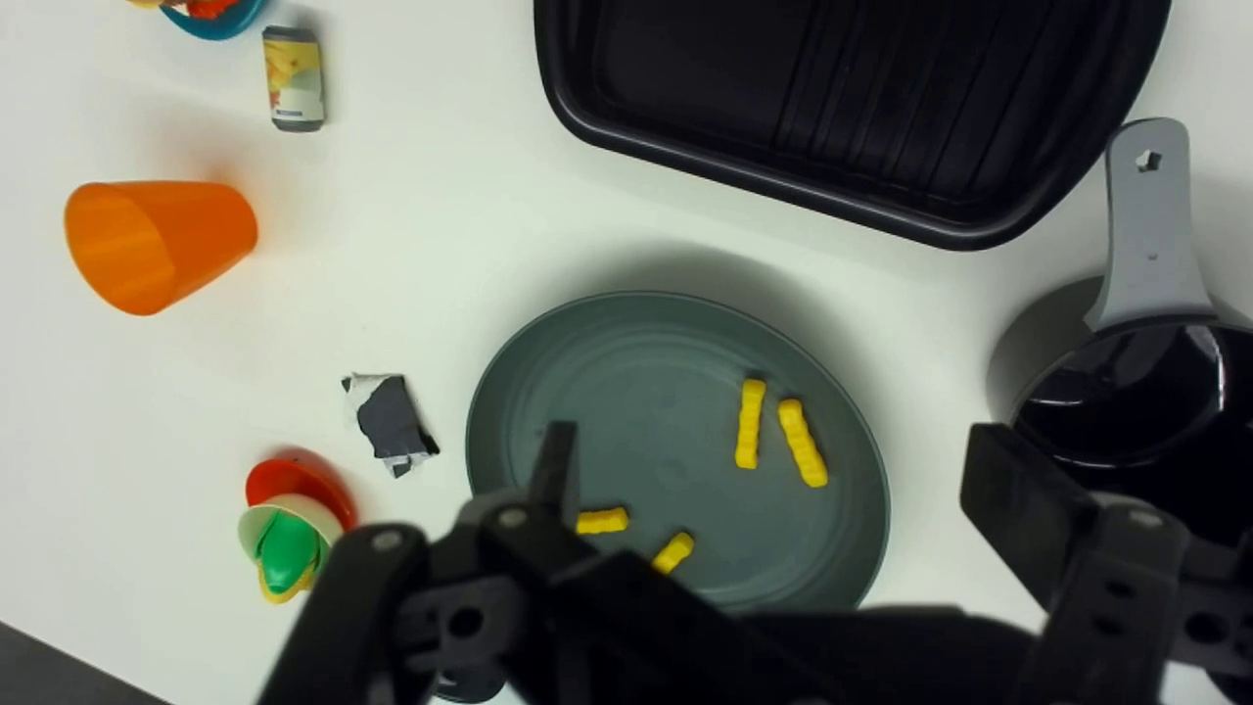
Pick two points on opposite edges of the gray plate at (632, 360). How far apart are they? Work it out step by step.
Physical span: about 24.1 cm
Edge pixels: (500, 352), (886, 532)
Span in the image = sqrt((886 - 500)^2 + (532 - 352)^2) = 426 px
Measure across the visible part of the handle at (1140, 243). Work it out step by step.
Physical span: about 7.4 cm
Edge pixels: (1126, 126), (1150, 317)
Span in the image = sqrt((1150 - 1126)^2 + (317 - 126)^2) = 193 px
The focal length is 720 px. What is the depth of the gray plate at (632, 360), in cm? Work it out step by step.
Distance from the camera = focal length * physical span / span in the image = 720 * 24.1 / 426 = 40.7 cm
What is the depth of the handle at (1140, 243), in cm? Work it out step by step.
Distance from the camera = focal length * physical span / span in the image = 720 * 7.4 / 193 = 27.6 cm
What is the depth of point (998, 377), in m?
0.342
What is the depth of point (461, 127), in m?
0.416
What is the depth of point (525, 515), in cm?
11.5
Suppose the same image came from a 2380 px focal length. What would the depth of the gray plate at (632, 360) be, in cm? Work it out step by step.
Distance from the camera = focal length * physical span / span in the image = 2380 * 24.1 / 426 = 134.6 cm
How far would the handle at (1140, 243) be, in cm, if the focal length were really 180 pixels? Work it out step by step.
Distance from the camera = focal length * physical span / span in the image = 180 * 7.4 / 193 = 6.9 cm
